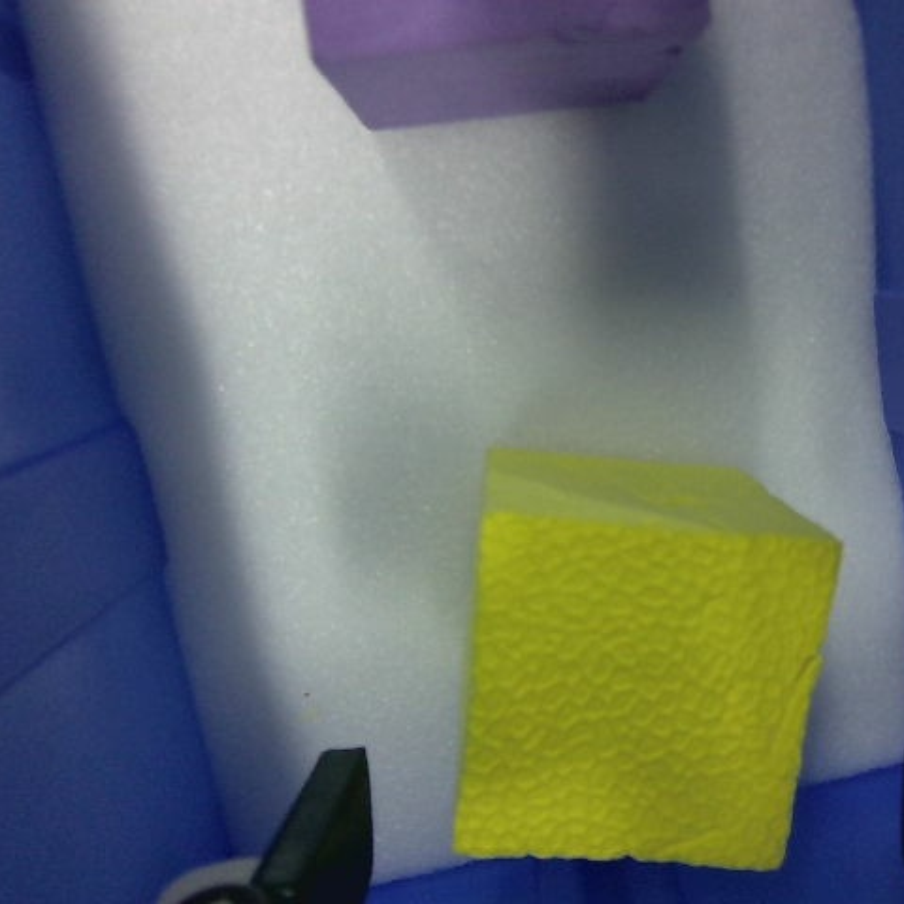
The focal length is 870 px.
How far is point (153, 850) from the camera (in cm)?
17.5
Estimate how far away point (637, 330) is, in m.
0.196
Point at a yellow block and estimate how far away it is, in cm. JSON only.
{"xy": [641, 678], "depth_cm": 14.6}
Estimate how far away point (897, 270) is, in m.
0.189
